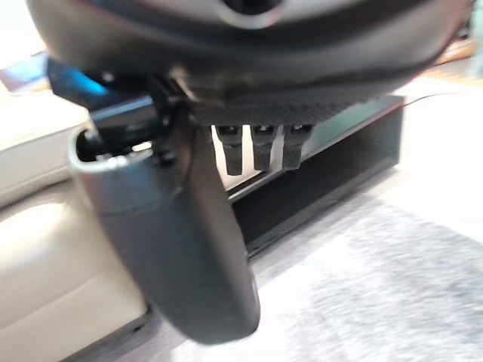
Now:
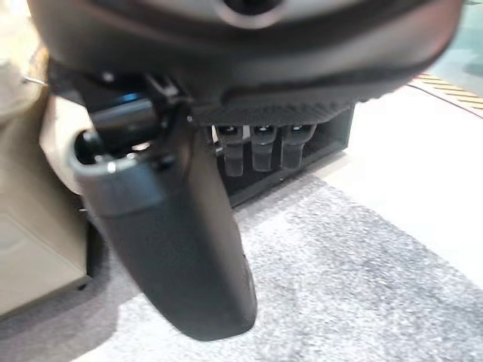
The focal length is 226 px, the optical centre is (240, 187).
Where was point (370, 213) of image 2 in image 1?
[444, 230]
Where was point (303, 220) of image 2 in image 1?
[365, 243]
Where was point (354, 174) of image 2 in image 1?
[412, 189]
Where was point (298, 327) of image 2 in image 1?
out of view
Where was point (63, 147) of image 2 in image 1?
hidden
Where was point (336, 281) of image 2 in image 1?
[417, 312]
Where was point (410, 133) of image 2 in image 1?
[467, 139]
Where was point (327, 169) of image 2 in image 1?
[382, 187]
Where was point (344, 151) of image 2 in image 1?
[397, 168]
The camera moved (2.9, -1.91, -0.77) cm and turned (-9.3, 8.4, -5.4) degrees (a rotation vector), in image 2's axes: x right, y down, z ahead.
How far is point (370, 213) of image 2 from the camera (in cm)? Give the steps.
Same point in image 1: (444, 230)
Lens distortion: small
Corrected for the turn = (444, 230) rotated by (9.3, -8.4, 5.4) degrees = (385, 205)
Disparity in x = 385 - 370 = 15 px
Pixels from centre = 385 - 240 = 145 px
Depth = (focal length * move right - pixels from centre * move ahead) / disparity = (226 * 2.9 - 145 * (-0.77)) / 15 = (655.4 - (-111.65)) / 15 = 767.05 / 15 = 51.1 cm
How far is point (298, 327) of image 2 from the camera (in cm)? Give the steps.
Same point in image 1: out of view, so can't triangulate
Estimated depth ~ 38.4 cm
